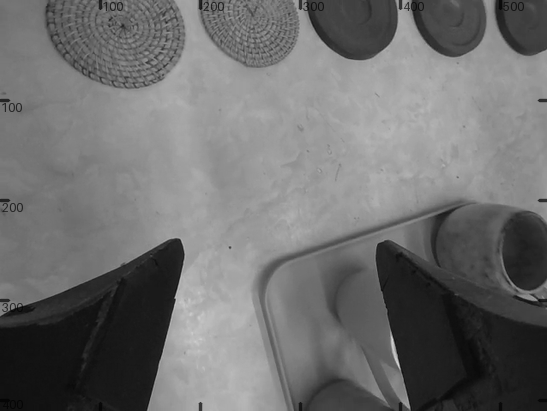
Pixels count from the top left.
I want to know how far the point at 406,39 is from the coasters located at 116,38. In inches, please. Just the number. 12.5
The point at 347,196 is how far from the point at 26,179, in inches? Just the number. 11.4
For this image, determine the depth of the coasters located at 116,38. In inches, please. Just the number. 11.2
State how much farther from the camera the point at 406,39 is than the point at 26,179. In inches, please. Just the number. 5.1
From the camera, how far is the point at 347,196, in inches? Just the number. 14.0
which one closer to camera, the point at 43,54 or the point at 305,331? point at 43,54
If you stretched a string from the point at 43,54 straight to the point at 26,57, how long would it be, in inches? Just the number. 0.5
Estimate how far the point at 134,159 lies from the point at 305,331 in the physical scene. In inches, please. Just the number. 9.0
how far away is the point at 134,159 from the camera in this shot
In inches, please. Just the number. 11.4
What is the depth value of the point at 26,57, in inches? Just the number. 10.5
